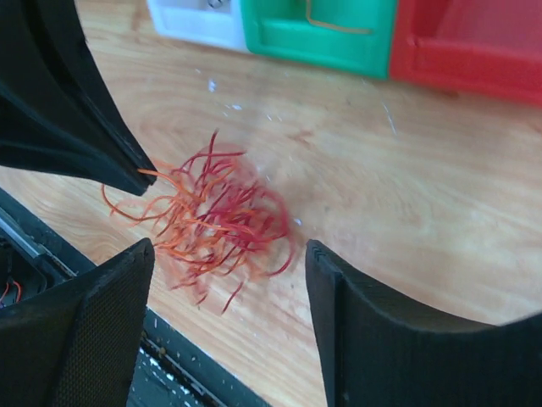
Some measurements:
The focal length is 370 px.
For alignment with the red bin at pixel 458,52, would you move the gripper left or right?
Right
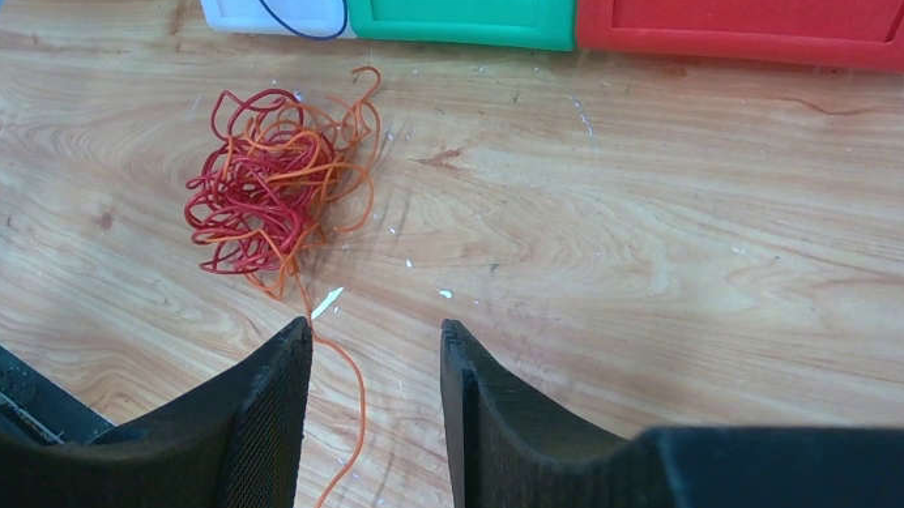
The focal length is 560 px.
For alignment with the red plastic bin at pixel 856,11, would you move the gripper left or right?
Right
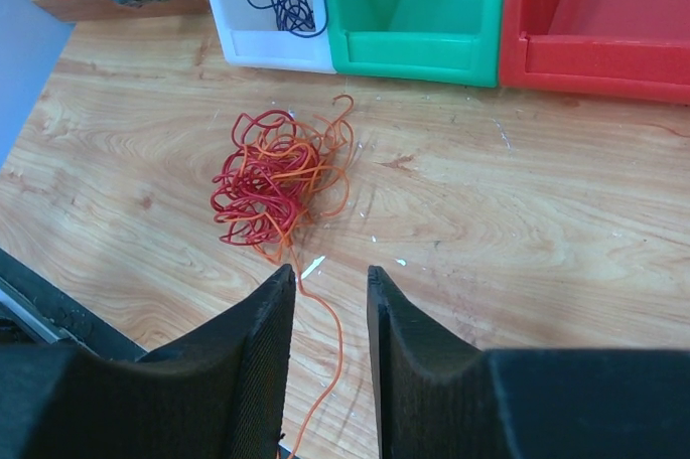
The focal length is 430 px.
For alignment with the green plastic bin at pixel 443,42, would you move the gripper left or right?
Right
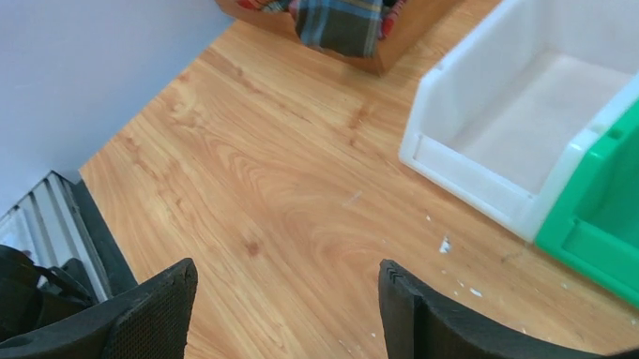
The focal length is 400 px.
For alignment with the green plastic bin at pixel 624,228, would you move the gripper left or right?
Right
